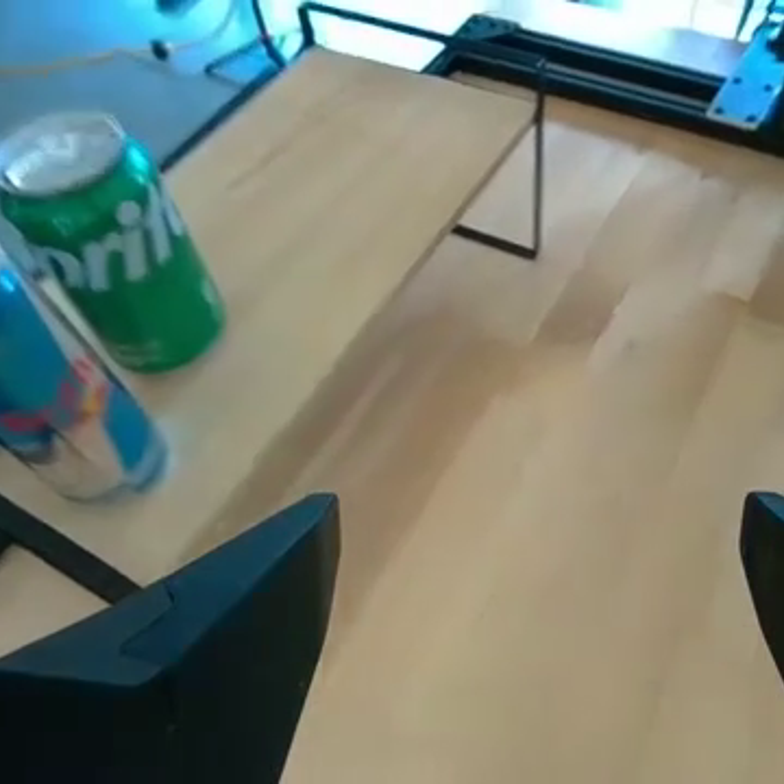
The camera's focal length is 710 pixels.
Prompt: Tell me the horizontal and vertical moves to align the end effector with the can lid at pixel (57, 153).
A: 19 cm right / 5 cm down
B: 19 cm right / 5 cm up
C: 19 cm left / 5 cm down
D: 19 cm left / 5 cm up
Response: D

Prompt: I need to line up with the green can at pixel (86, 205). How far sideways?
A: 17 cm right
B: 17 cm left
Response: B

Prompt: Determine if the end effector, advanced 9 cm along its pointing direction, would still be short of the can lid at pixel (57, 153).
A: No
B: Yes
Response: B

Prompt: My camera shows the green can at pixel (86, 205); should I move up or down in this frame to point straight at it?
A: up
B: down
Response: A

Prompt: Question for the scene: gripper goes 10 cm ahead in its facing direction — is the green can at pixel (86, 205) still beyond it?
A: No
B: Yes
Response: B

